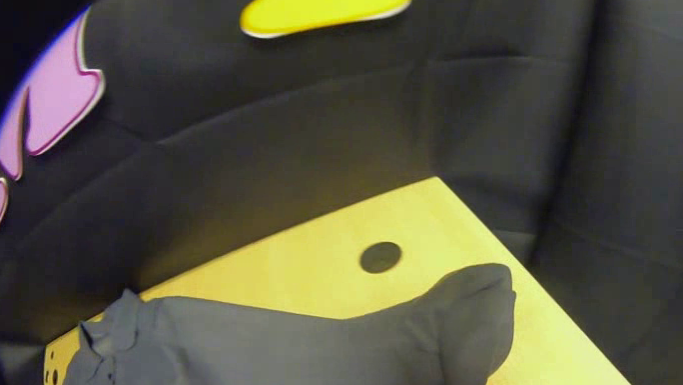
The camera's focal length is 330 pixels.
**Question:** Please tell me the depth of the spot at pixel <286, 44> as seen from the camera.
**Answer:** 9.9 inches, roughly.

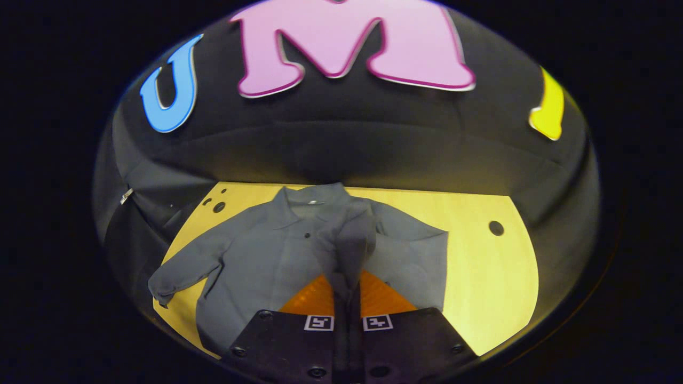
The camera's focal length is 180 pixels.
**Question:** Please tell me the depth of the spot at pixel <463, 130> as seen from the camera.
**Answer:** 8.9 inches, roughly.

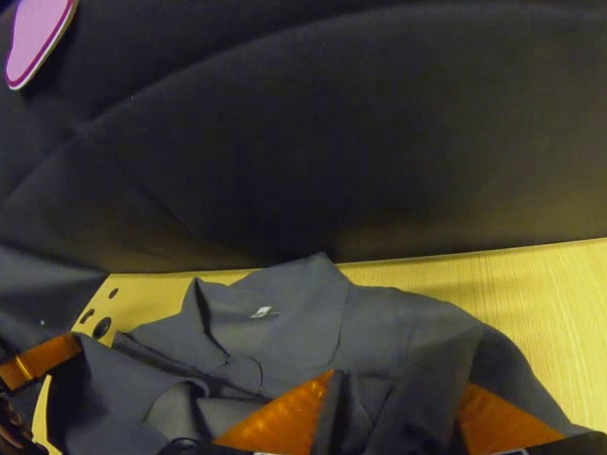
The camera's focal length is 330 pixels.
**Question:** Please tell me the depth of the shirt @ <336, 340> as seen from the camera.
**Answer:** 9.5 inches, roughly.

